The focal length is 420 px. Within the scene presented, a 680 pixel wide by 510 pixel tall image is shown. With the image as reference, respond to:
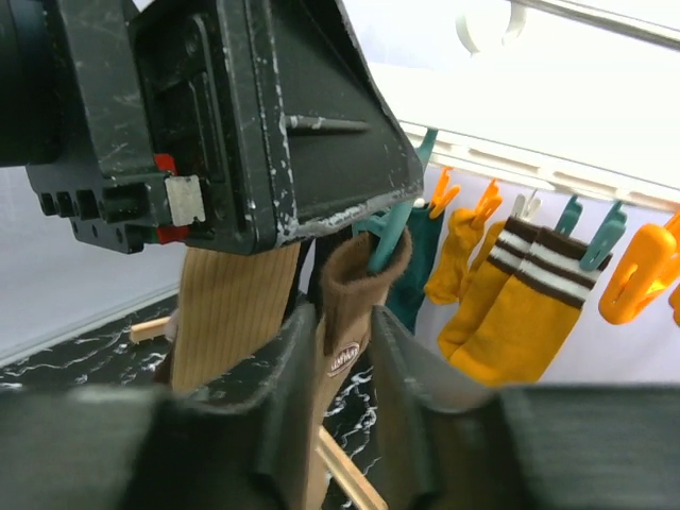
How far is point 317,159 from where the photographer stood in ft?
0.356

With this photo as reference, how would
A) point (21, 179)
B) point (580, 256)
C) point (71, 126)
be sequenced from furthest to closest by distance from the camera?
point (21, 179) > point (580, 256) > point (71, 126)

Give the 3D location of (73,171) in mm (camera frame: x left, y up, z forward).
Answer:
(59, 19, 90)

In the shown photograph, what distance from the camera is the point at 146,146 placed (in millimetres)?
86

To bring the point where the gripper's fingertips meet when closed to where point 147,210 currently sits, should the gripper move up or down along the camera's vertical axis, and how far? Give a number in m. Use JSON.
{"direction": "up", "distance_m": 0.030}

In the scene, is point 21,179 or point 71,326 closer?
point 21,179

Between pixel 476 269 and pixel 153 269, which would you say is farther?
pixel 153 269

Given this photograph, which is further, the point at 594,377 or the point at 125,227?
the point at 594,377

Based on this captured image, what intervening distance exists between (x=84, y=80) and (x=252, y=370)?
0.066 m

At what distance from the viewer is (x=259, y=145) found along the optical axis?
90 mm

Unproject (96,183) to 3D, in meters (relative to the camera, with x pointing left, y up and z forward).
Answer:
(0.050, 0.016, 0.084)

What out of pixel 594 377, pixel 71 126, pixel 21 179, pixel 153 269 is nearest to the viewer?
pixel 71 126

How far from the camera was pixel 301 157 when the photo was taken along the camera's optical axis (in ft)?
0.342

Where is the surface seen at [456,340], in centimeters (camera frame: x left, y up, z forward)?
(-13.3, -9.6, 49.4)

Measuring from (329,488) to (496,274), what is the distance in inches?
13.54

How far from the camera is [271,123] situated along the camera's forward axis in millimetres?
92

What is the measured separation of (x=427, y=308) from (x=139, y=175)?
0.659m

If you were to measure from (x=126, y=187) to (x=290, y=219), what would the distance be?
0.115 feet

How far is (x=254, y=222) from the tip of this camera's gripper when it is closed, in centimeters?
6.7

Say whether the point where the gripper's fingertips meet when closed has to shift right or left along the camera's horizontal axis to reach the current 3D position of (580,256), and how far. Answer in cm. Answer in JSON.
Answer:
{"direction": "right", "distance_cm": 21.6}

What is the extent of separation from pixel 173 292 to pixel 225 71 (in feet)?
2.335

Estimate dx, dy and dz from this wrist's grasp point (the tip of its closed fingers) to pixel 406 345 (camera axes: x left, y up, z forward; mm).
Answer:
(-17, -2, -45)

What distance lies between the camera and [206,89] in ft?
0.289

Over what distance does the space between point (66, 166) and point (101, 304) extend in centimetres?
64.7

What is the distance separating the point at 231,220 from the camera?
94 millimetres

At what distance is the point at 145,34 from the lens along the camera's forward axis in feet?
0.303

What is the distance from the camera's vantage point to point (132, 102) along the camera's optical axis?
8.3 centimetres
